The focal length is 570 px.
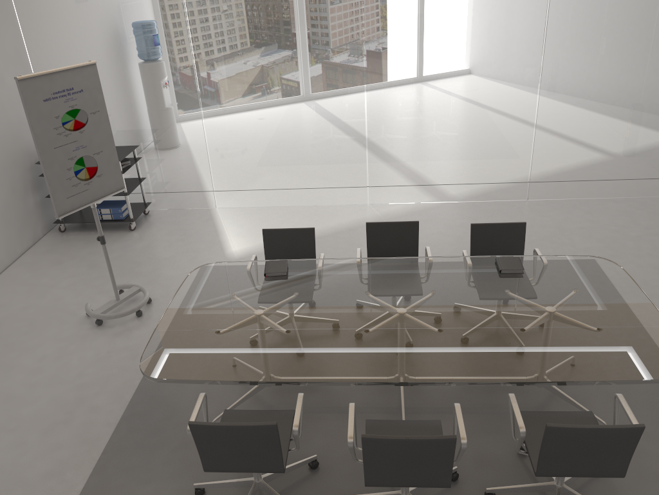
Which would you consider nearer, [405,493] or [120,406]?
[405,493]

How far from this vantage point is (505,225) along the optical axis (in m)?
4.41

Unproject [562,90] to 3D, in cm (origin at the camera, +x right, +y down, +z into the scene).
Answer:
(251, -169, 617)

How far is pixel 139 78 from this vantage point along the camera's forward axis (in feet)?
21.0

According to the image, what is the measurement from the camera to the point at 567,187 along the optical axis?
262 inches

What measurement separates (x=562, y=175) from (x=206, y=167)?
164 inches

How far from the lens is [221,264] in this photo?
4.22 m

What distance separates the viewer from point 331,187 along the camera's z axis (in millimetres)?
6858

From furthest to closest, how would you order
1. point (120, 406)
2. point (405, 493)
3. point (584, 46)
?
point (584, 46) > point (120, 406) > point (405, 493)

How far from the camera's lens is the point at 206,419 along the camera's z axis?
10.2 feet

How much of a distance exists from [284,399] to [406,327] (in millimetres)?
1111

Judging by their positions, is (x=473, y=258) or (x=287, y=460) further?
(x=473, y=258)

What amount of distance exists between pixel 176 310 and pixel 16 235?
11.3 feet

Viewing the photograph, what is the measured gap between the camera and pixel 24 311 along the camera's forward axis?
5169mm

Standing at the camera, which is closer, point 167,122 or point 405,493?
point 405,493

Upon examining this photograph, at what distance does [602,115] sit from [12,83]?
640 cm

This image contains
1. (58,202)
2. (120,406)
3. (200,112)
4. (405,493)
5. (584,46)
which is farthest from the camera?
(200,112)

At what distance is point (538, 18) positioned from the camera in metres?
5.86

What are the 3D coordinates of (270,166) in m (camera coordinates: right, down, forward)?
(-0.70, -0.96, 6.78)

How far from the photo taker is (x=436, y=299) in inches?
143

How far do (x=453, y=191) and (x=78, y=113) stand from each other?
4.18m

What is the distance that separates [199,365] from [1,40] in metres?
4.77

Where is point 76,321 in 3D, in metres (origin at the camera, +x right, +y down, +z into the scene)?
(-2.20, 0.65, 4.97)
